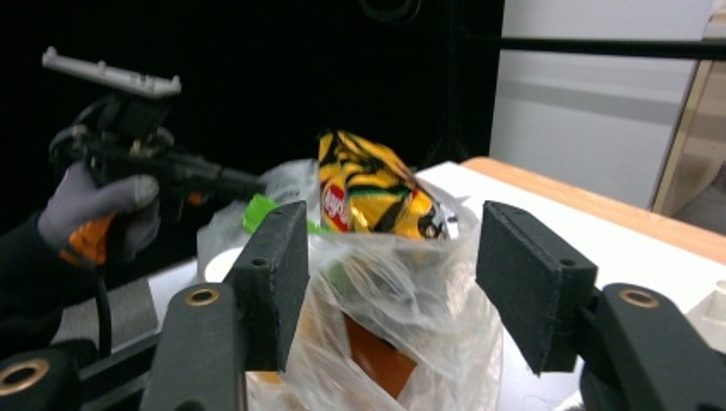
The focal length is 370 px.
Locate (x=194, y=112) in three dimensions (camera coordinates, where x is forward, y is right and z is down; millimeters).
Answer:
(1136, -515, -285)

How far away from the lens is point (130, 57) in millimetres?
991

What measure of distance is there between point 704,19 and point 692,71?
0.137 metres

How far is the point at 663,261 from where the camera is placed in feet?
1.274

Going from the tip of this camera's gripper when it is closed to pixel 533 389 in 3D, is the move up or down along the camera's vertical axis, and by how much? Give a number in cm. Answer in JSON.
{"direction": "down", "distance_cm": 13.5}

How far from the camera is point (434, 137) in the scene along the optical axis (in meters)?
1.696

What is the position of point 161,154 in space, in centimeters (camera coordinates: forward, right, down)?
(31.9, -17.3, -4.3)

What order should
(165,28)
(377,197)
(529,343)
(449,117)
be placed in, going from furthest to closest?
(449,117) → (165,28) → (377,197) → (529,343)

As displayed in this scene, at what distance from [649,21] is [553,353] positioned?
4.845 ft

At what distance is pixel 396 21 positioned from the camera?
1417 mm

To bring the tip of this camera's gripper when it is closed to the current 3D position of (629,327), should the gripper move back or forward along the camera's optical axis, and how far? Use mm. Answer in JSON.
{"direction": "back", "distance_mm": 55}

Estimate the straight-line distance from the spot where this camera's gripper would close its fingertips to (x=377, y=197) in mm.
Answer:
86

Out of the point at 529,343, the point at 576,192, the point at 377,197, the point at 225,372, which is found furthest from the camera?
the point at 576,192

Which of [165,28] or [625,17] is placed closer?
[165,28]

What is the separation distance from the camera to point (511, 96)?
158.9 cm

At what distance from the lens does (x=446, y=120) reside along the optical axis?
1.576m

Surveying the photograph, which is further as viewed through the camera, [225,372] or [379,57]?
[379,57]

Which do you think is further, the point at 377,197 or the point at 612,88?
the point at 612,88

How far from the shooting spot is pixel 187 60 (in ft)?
3.516

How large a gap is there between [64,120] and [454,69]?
1.296 m

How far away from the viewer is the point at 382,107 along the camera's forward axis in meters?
1.533

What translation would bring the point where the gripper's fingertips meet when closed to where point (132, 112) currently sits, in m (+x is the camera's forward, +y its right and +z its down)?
(0.183, -0.192, -0.081)

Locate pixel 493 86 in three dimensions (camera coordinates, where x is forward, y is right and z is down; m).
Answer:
(1.413, 0.501, -0.452)

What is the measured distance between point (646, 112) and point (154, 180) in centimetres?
147.9

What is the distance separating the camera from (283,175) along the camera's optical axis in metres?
0.341

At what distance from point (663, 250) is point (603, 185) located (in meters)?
1.198

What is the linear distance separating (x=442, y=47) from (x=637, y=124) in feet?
2.422
